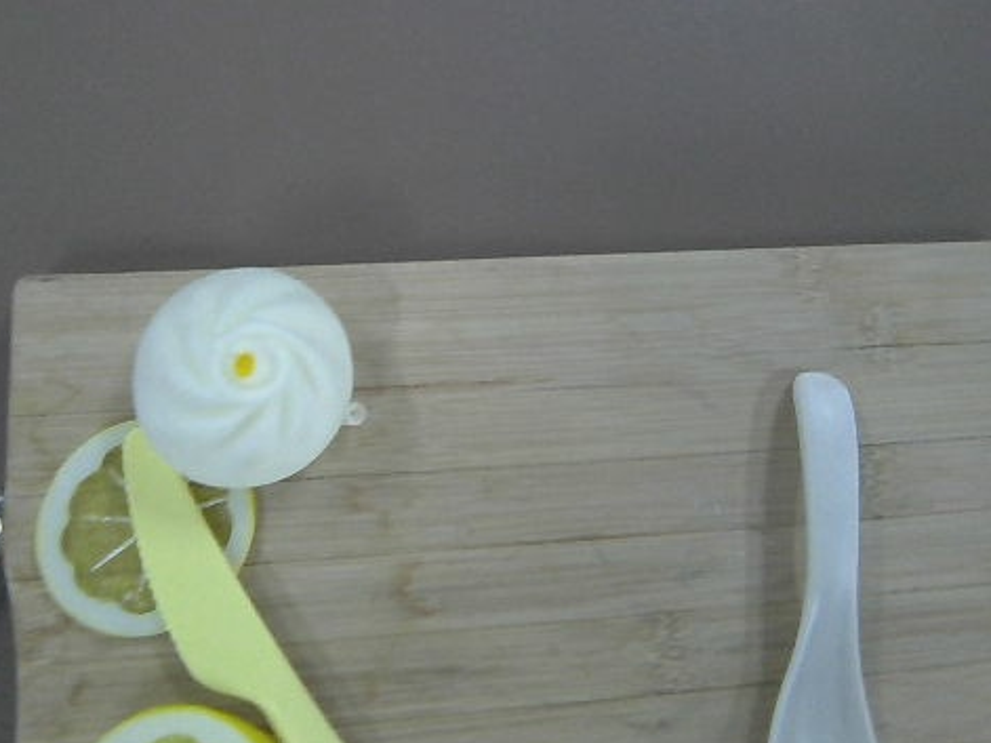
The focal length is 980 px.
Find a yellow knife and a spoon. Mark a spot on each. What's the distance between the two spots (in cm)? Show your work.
Yellow knife: at (228, 647), depth ≈ 26.5 cm
Spoon: at (821, 720), depth ≈ 28.0 cm
Difference in the image plane ≈ 16.8 cm
Depth difference = 28.0 − 26.5 = 1.5 cm
Straight-line distance = √(difference in the image plane² + depth difference²) = √(16.8² + 1.5²) = 16.9 cm
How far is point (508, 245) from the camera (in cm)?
32.3
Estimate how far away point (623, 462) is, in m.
0.299
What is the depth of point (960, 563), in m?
0.305
